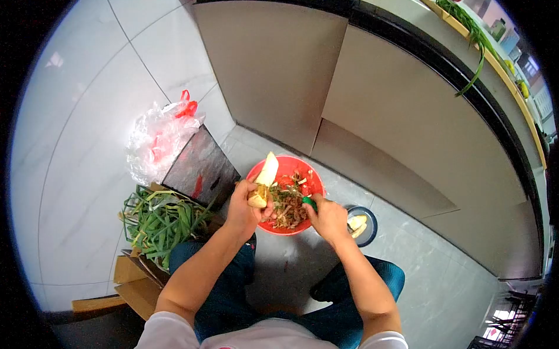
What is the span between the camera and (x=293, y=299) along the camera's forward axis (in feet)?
2.334

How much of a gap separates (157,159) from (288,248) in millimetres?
665

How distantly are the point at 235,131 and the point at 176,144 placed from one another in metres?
0.637

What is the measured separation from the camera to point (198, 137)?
450 millimetres

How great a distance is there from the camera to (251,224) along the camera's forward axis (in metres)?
0.345

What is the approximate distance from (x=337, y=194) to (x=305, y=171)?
346 mm

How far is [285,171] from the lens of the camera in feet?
2.406

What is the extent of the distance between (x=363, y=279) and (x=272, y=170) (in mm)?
308

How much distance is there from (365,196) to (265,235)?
0.557 m

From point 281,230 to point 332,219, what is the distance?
0.819ft

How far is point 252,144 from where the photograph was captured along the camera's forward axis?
3.233 ft

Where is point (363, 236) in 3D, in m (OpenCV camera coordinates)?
(0.395, 0.287, 0.745)

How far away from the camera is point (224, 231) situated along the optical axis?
30.6 centimetres

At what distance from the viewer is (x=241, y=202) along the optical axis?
12.45 inches

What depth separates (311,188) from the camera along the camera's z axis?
0.664 meters

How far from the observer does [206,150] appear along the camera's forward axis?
20.53 inches

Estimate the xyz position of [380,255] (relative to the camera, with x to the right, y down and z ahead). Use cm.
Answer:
(54.1, 43.3, 78.9)

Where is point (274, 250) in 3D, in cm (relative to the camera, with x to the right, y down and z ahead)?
(-2.6, 35.7, 79.1)
